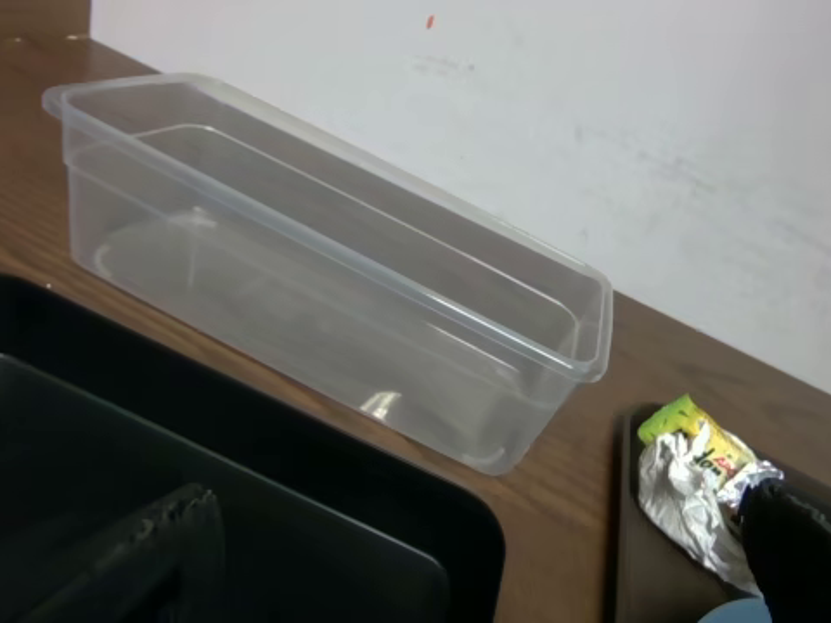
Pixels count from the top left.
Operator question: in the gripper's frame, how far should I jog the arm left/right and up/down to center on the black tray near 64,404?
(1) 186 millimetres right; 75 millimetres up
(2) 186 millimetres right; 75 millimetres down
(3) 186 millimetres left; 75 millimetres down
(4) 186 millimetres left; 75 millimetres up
3
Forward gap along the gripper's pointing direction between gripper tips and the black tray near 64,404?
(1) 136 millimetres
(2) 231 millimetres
1
